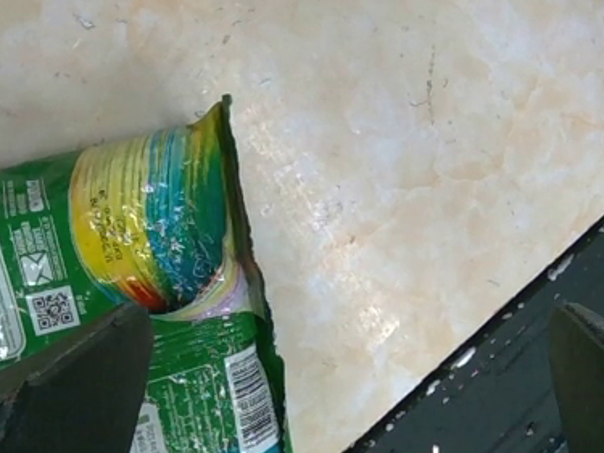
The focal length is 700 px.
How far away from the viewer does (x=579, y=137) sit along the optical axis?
308 millimetres

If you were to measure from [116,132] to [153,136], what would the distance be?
0.027 meters

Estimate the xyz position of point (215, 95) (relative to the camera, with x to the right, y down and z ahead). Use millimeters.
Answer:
(-30, -46, 246)

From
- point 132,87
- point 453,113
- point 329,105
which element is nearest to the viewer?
point 132,87

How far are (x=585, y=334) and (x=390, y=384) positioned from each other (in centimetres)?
15.4

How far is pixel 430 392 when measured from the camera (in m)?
0.276

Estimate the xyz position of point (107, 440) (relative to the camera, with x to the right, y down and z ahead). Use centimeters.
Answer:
(-3.4, 3.8, 12.5)

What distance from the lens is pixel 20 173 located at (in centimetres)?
20.5

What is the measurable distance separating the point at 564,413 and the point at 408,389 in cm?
14.0

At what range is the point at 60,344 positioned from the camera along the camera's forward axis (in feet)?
0.396

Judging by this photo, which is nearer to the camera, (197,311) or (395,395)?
(197,311)

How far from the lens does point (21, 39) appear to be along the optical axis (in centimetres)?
22.4

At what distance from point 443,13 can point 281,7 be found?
7.1cm

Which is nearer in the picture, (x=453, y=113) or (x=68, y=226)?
(x=68, y=226)

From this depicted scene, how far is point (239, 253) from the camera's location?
0.218 m

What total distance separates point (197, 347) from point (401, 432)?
10.3 centimetres

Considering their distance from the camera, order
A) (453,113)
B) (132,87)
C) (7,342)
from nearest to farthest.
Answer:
(7,342), (132,87), (453,113)

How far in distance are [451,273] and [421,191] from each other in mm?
36

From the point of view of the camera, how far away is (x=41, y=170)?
0.205 m

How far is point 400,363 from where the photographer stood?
0.273 meters

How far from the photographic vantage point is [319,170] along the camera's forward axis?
0.261 m

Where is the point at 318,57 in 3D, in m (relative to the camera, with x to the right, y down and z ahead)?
(0.006, -0.063, 0.261)

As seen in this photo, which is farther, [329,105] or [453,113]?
[453,113]
